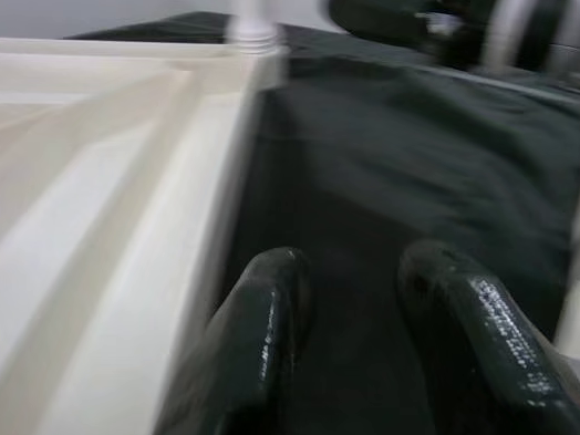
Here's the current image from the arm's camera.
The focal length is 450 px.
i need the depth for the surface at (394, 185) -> 316 millimetres.
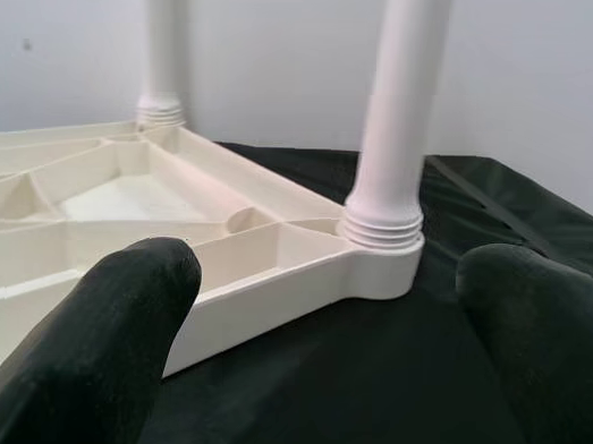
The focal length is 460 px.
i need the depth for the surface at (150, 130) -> 507 millimetres.
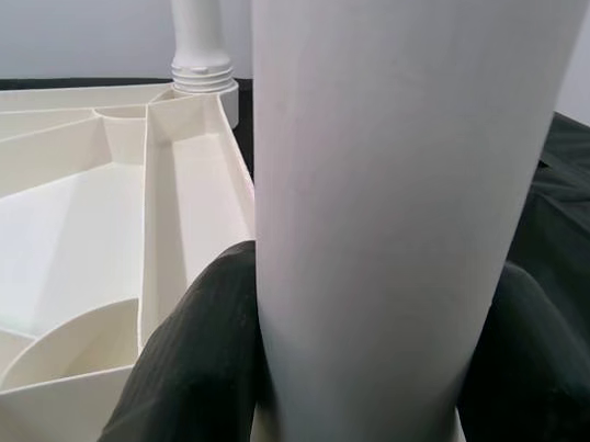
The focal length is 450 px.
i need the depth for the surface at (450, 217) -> 51 millimetres.
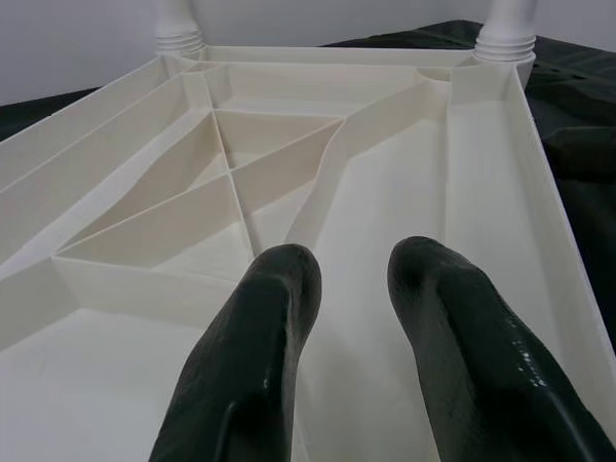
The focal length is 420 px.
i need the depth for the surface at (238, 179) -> 216 millimetres.
